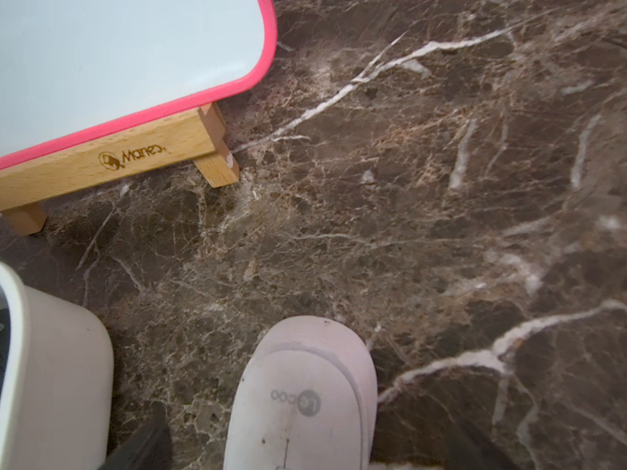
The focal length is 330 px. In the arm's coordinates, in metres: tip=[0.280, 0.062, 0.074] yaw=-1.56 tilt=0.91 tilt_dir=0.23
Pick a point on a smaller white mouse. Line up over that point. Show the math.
Smaller white mouse: at (301, 429)
Going straight down, the gripper lands at: (328, 432)
Offset right in the image ≈ -0.010 m
Offset up in the image ≈ 0.001 m
Image right, in the arm's axes = (cos(yaw), sin(yaw)) = (cos(-1.56), sin(-1.56)) = (0.011, -1.000)
Image up, in the arm's axes = (-sin(yaw), cos(yaw)) = (1.000, 0.011)
Move = offset right × image right + offset up × image up = -0.010 × (0.011, -1.000) + 0.001 × (1.000, 0.011) = (0.001, 0.010) m
New position = tip + move = (0.280, 0.062) + (0.001, 0.010) = (0.281, 0.072) m
Length of the move = √(0.001² + 0.010²) = 0.010 m
Already lined up (within 0.02 m)? 0.010 < 0.02, so yes
